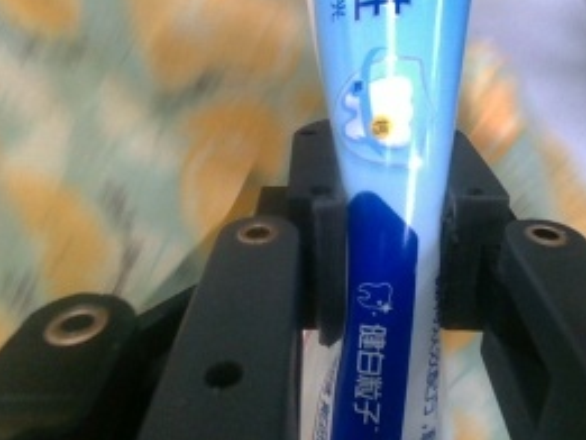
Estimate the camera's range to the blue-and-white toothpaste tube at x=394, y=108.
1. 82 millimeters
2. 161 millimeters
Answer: 1
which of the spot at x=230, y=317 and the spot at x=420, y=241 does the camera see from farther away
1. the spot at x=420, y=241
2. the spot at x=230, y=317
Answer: 1
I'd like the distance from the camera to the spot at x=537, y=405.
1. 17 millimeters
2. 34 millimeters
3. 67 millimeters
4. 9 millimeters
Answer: 3
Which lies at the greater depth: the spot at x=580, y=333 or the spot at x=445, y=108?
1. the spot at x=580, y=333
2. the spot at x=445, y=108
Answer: 2
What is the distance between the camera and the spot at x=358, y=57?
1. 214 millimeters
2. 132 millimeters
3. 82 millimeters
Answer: 3
